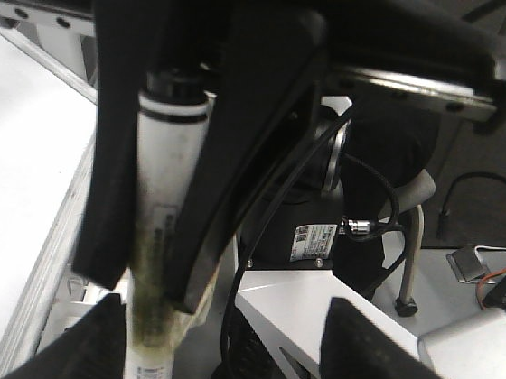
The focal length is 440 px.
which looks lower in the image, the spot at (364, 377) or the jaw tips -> the spot at (364, 377)
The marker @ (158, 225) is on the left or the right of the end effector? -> left
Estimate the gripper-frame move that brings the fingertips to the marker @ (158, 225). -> left: 1.7 cm, up: 2.5 cm, forward: 0.9 cm
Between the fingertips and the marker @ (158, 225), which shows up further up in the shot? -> the marker @ (158, 225)
